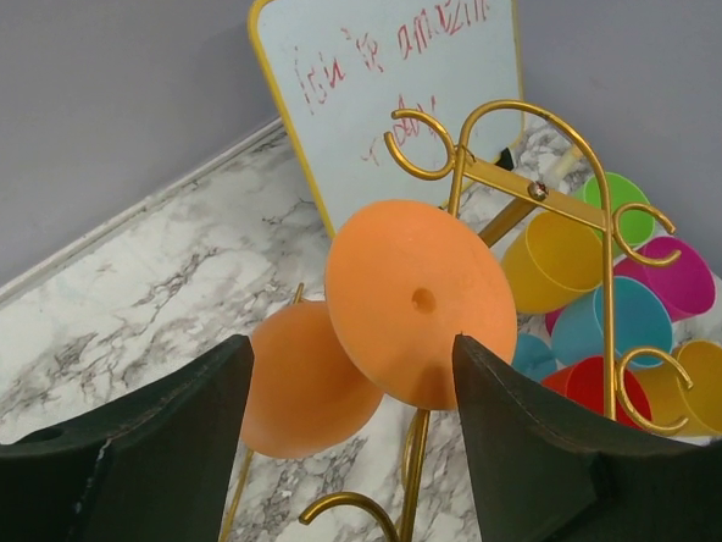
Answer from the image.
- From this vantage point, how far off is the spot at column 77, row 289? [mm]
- Somewhere near 467 millimeters.
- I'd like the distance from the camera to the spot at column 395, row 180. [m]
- Its depth is about 0.522 meters.
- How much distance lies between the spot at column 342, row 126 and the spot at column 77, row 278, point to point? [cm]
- Roughly 29.8 centimeters.
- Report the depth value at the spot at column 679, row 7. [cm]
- I'd say 57.6 centimeters.
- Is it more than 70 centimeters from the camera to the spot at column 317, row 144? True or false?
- False
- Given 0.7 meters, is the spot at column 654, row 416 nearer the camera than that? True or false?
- True
